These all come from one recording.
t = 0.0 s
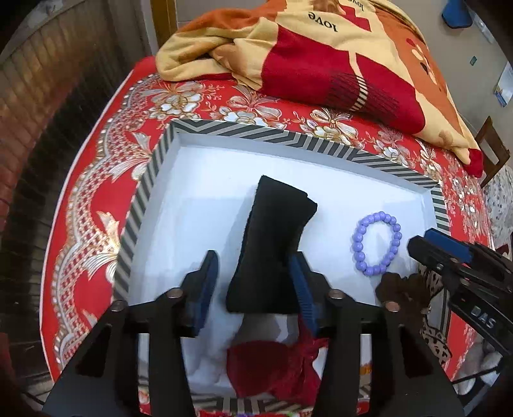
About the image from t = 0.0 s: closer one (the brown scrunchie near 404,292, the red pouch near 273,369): the red pouch
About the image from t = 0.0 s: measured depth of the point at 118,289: 4.2 in
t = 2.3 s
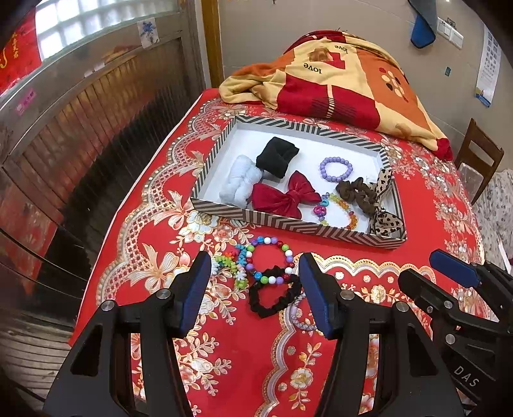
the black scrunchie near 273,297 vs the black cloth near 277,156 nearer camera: the black scrunchie
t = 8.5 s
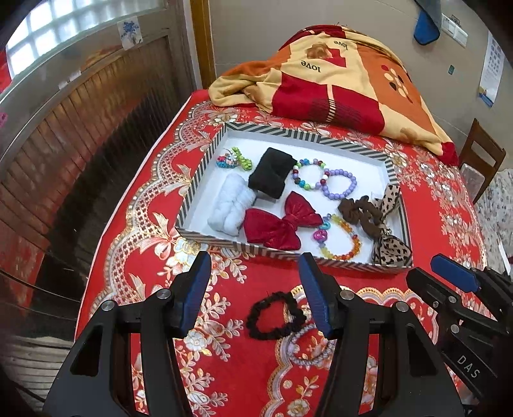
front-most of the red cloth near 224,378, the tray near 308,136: the red cloth
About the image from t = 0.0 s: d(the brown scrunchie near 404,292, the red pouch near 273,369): 5.4 in
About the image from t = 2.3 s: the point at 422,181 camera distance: 13.5 in
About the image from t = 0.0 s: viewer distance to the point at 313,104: 9.2 in
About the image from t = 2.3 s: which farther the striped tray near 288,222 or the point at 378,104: the point at 378,104
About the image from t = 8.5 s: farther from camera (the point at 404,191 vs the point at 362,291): the point at 404,191
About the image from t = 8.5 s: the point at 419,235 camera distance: 10.3 in
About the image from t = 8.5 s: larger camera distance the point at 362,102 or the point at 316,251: the point at 362,102
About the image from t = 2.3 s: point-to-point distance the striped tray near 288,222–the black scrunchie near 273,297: 3.9 in
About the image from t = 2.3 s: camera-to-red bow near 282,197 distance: 11.2 in
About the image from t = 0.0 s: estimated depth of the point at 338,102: 8.6 in
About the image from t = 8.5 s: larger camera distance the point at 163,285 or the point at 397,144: the point at 397,144
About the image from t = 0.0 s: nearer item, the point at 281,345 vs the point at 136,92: the point at 281,345
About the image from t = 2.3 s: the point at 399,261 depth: 9.7 in
